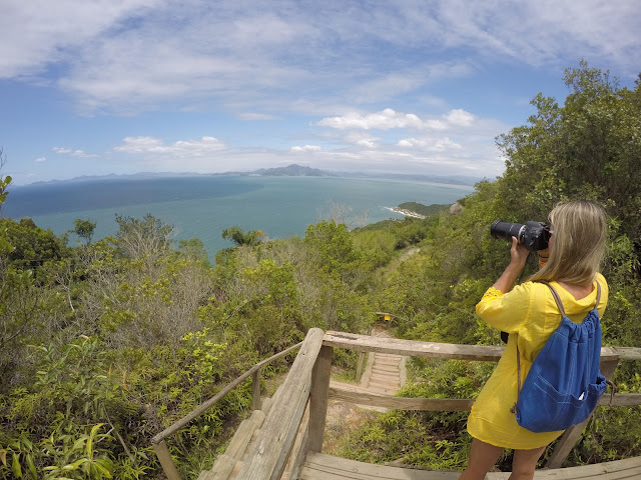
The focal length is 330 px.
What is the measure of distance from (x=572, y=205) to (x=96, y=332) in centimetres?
1008

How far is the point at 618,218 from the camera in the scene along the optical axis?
5965 millimetres

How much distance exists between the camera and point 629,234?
5.91m

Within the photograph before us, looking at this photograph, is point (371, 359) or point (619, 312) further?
point (371, 359)

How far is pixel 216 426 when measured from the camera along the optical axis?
4.49m

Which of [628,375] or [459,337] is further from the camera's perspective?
[459,337]

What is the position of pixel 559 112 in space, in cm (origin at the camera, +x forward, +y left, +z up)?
(675, -488, 261)

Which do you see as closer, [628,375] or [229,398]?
[628,375]

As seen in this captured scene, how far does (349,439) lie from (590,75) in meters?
8.02

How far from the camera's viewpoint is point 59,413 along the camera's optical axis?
279 cm

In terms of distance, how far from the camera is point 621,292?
425 centimetres

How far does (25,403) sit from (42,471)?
61 cm

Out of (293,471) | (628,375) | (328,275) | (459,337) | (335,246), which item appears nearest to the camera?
(293,471)

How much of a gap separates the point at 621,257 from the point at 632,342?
5.84 ft

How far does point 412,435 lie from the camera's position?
3139 millimetres

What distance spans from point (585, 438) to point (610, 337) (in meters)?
2.27

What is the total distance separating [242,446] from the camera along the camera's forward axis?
9.93ft

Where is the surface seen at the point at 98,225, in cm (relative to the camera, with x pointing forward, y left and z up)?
(7838, 5265, 345)

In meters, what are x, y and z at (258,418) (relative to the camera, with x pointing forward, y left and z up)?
(3.49, 0.65, -1.89)

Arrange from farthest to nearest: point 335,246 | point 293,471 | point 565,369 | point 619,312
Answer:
point 335,246 → point 619,312 → point 293,471 → point 565,369

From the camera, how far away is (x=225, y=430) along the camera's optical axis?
4.76m

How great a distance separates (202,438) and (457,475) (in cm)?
341

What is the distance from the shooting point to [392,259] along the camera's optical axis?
29078 millimetres
